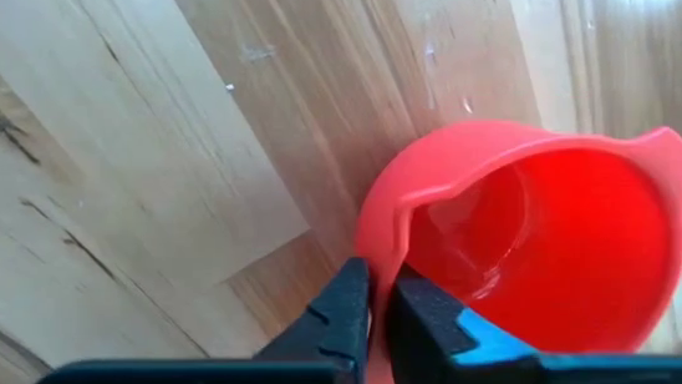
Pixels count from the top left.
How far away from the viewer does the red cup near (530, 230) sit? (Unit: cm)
I'd say 13.8 centimetres.
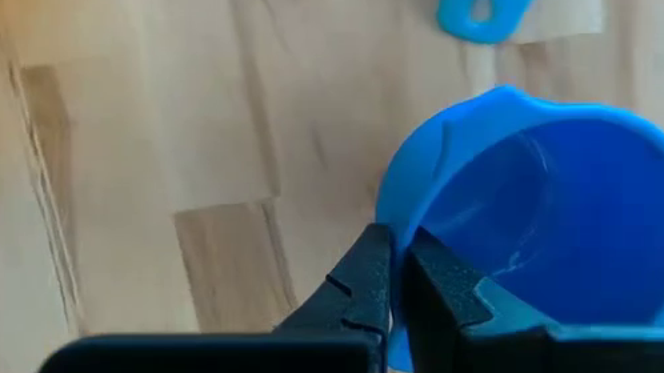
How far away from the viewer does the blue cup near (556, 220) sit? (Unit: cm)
I'd say 13.5 centimetres.
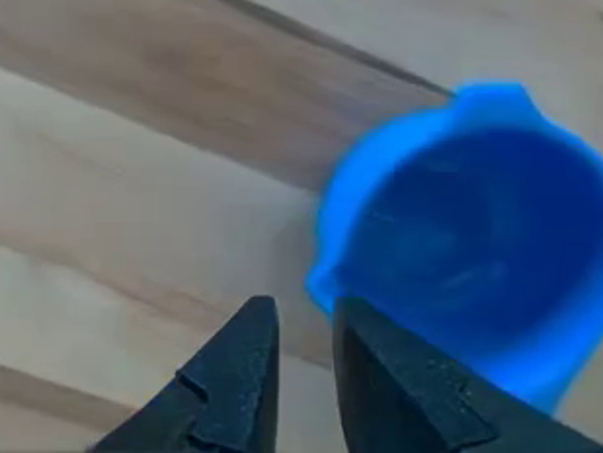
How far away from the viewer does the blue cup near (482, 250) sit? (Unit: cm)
I'd say 20.1 centimetres.
